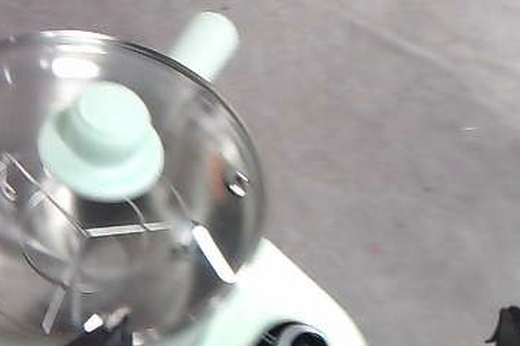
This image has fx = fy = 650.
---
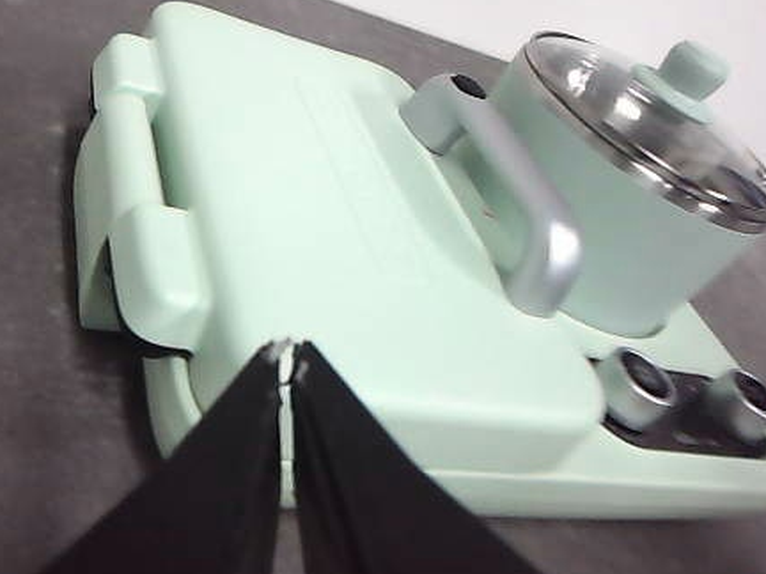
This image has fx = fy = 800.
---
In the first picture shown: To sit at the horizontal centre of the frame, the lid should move right.
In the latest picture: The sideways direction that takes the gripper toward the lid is right.
